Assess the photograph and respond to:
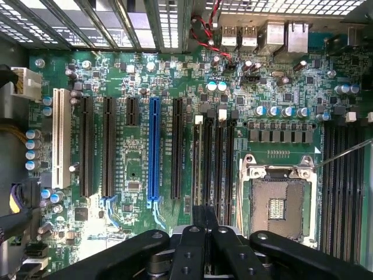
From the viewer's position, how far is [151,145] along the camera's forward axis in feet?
0.672

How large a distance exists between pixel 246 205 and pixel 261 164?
41mm

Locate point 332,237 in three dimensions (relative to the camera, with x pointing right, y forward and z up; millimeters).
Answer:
(141, 218, -91)

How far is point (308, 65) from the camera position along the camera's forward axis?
0.705ft

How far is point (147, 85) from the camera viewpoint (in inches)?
8.30

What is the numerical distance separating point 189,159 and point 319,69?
0.150m

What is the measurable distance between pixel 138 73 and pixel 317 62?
16.8 cm

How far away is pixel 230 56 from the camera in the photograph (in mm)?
210

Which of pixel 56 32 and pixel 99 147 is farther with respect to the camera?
pixel 99 147

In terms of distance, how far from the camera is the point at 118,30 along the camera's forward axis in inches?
6.82

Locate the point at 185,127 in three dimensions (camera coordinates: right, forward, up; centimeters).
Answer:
(-0.1, 21.3, 1.5)

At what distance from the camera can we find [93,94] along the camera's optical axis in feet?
0.687

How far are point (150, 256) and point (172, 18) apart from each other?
0.140m

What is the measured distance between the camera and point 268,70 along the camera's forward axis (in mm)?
214

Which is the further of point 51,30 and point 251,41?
point 251,41

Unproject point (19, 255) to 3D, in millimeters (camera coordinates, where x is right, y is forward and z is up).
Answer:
(-149, 204, -102)

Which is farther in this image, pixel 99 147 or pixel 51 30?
pixel 99 147

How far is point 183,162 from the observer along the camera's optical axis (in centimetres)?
21.3

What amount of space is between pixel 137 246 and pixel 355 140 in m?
0.222

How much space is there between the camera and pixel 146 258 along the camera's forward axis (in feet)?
0.309

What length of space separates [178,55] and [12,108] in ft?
0.497
